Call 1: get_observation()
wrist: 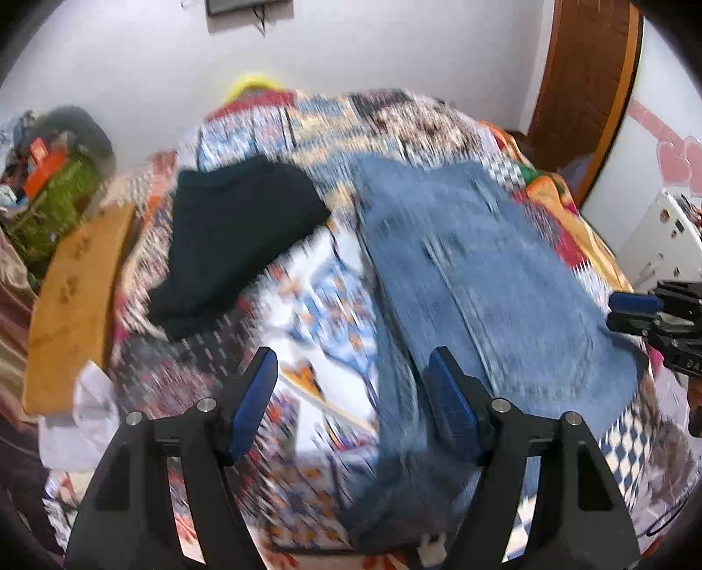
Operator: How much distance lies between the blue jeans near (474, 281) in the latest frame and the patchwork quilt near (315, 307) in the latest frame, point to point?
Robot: 12.2cm
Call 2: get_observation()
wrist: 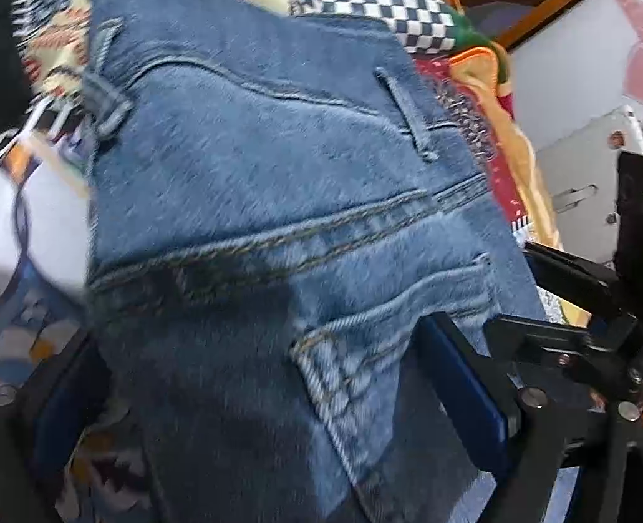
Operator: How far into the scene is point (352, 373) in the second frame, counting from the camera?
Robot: 9.4cm
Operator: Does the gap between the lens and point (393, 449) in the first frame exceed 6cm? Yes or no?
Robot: yes
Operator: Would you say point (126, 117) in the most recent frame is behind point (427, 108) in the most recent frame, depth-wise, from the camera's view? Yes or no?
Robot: no
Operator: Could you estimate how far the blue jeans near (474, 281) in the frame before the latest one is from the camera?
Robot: 15.7cm
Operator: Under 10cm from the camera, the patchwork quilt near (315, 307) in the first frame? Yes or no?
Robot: no
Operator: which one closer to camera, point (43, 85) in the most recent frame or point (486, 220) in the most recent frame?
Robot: point (43, 85) in the most recent frame
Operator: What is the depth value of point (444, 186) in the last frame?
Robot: 16.3cm
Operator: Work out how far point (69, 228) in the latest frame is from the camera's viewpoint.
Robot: 10.2cm
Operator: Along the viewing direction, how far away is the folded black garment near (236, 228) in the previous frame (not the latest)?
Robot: 31.1cm
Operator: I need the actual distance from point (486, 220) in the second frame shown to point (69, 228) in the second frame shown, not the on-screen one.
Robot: 17.6cm
